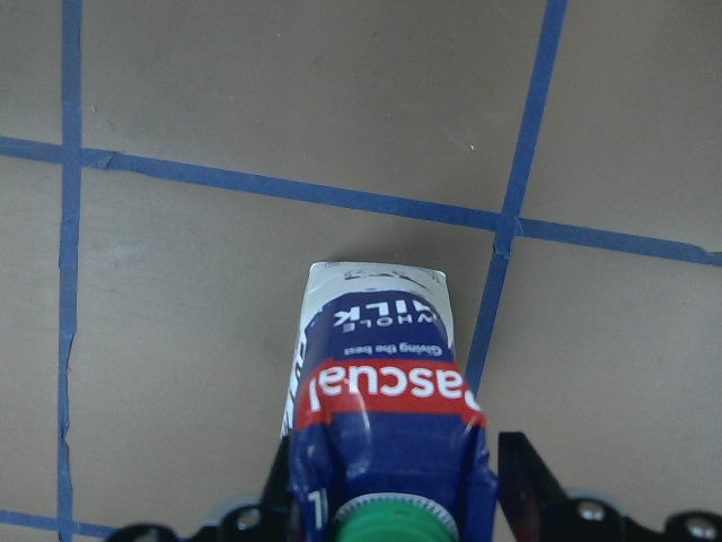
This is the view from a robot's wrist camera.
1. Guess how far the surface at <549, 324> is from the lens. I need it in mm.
Around 296 millimeters
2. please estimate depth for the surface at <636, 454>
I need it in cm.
Around 31.6 centimeters
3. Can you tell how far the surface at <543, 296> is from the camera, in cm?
Around 29.2 centimeters
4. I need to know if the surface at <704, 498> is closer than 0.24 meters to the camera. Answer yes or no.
No
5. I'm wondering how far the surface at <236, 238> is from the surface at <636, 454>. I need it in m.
Around 0.269 meters
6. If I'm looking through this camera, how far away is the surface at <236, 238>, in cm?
Around 28.7 centimeters
